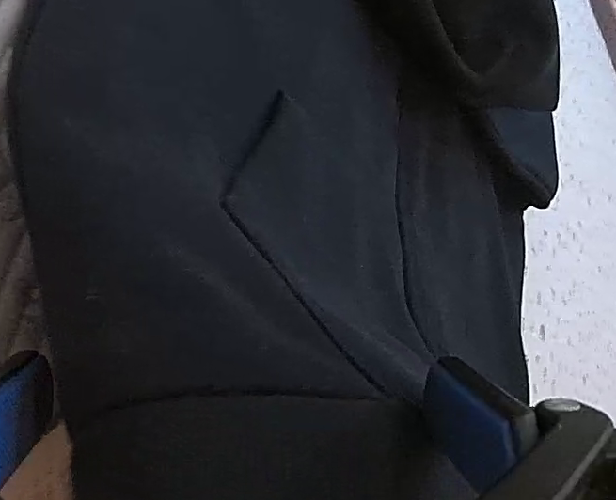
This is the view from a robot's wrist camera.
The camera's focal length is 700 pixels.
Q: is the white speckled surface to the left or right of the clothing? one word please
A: right
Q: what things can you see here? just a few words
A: a dark garment, gripper fingers, a white speckled surface
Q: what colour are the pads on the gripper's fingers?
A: the gripper pads are blue with black edges.
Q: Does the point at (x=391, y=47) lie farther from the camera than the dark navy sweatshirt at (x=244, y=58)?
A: Yes.
